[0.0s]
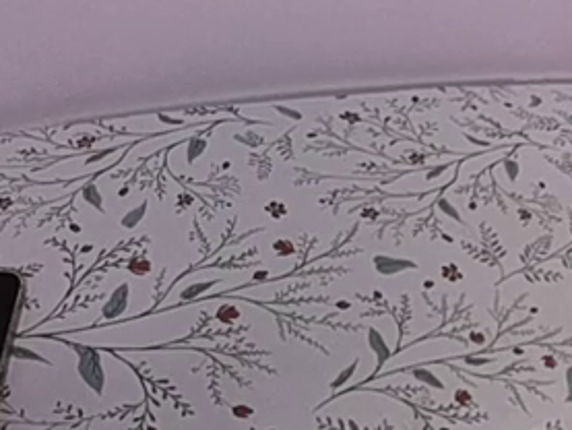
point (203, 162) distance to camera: 57 cm.
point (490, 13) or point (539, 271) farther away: Point (490, 13).
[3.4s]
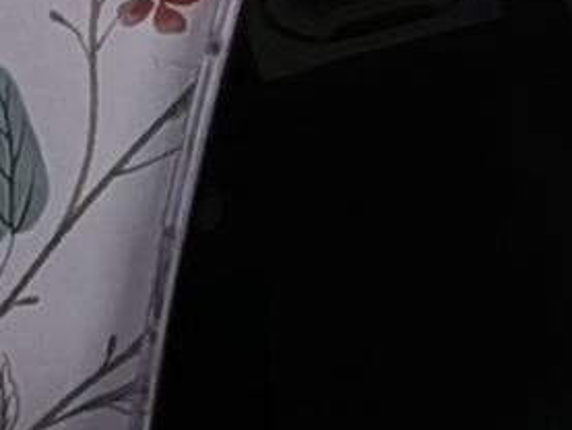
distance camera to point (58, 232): 11 cm.
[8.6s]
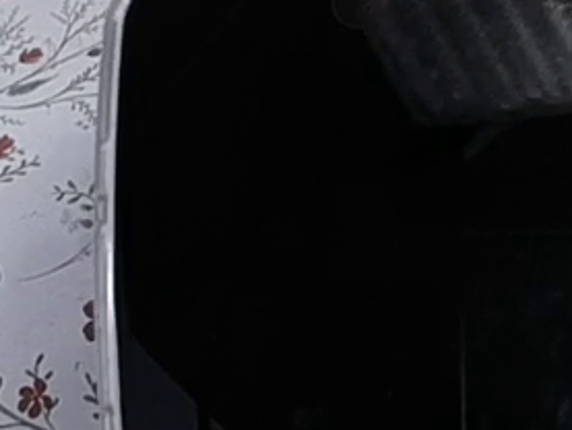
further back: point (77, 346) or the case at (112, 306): Point (77, 346).
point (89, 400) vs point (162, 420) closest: Point (162, 420).
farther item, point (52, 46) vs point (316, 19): Point (52, 46).
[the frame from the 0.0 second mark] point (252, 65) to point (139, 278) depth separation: 17 cm.
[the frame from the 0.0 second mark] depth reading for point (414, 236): 54 cm.
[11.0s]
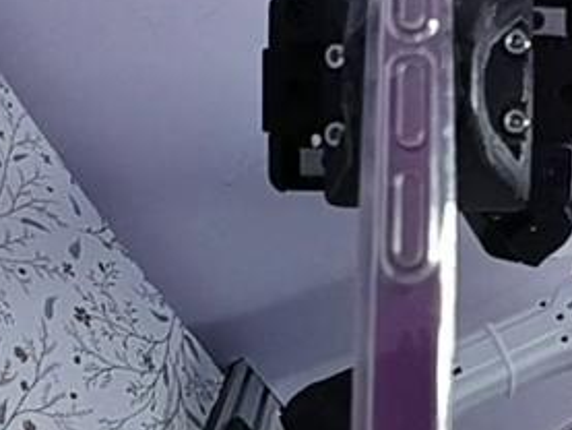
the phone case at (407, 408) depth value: 7 cm.
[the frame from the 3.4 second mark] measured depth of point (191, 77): 11 cm.
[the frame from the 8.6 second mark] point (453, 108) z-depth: 6 cm.
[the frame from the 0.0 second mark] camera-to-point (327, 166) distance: 59 cm.
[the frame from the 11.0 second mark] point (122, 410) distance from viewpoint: 51 cm.
